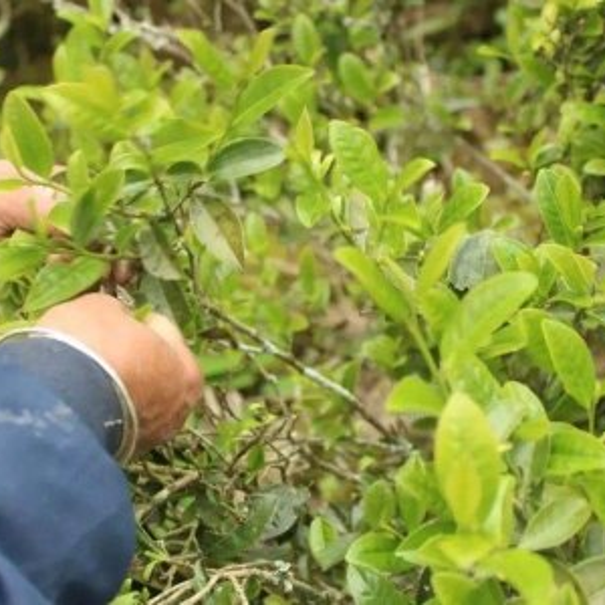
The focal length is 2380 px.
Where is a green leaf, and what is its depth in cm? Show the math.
Location: (466, 462)
Endpoints: (460, 394), (472, 531)
Size in pixels = √((472 − 460)² + (531 − 394)²) = 138 px
True size ≈ 6.8 cm
Depth = focal length × true size ÷ size in pixels = 2380 × 6.8 ÷ 138 = 117.3 cm
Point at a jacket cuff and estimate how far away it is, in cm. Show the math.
Location: (69, 384)
Endpoints: (3, 341), (124, 426)
Size in pixels = √((124 − 3)² + (426 − 341)²) = 148 px
True size ≈ 8.1 cm
Depth = focal length × true size ÷ size in pixels = 2380 × 8.1 ÷ 148 = 130.3 cm
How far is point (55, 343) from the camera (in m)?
1.323
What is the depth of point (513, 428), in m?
1.251
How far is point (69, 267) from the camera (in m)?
1.413
